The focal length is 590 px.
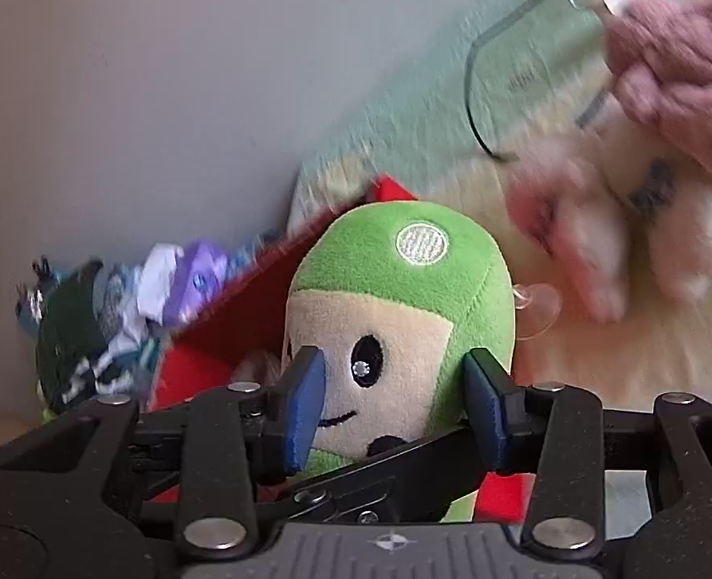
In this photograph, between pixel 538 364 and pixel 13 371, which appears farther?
pixel 13 371

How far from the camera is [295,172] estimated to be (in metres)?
0.923

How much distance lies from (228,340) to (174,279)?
41.4 cm

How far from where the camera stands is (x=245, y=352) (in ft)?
1.814

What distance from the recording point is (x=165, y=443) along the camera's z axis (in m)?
0.091

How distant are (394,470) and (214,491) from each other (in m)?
0.057

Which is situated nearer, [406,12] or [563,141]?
[563,141]

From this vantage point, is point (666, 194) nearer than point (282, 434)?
No

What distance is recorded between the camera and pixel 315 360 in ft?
0.442

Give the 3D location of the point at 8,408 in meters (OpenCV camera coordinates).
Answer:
(-1.111, 0.411, 1.657)

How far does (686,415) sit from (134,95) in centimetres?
88.8

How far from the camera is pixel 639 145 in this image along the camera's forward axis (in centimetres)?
29.5

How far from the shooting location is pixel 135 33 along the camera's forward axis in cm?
73.9

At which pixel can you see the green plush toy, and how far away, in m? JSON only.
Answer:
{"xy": [399, 288], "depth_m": 0.149}

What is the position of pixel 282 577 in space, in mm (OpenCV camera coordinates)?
(-8, 29, 55)

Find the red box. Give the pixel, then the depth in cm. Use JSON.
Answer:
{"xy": [231, 320], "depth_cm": 51.3}

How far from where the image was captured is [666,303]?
1.035ft

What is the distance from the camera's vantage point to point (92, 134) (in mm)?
876

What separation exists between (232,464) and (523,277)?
0.374 meters
